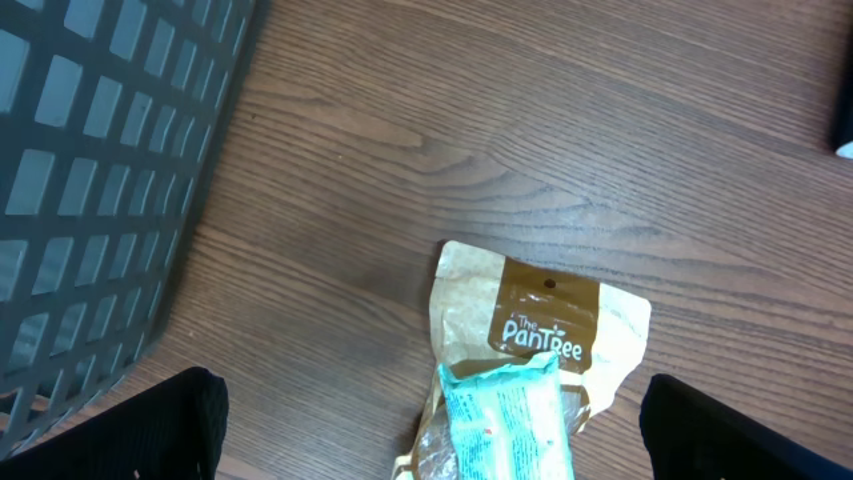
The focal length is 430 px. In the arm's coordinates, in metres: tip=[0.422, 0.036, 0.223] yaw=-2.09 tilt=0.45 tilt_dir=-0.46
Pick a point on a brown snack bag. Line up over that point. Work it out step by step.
Brown snack bag: pixel (513, 308)
Spot straight below the gripper: (434, 290)
Offset right in the picture ≈ 0.053 m
Offset up in the picture ≈ -0.010 m
Picture right, in the arm's axes = (cos(yaw), sin(yaw)) = (cos(-2.09), sin(-2.09)) = (-0.496, -0.868)
Picture up, in the arm's axes = (-sin(yaw), cos(yaw)) = (0.868, -0.496)
Move = offset right · picture right + offset up · picture up = 0.053 · (-0.496, -0.868) + (-0.010) · (0.868, -0.496) = (-0.035, -0.041) m
Goal = tip + move = (0.422, 0.036) + (-0.035, -0.041) = (0.387, -0.005) m
Length of the move = √((-0.035)² + (-0.041)²) = 0.054 m
Lined up before the move (within 0.02 m)? 0.054 ≥ 0.02, so no
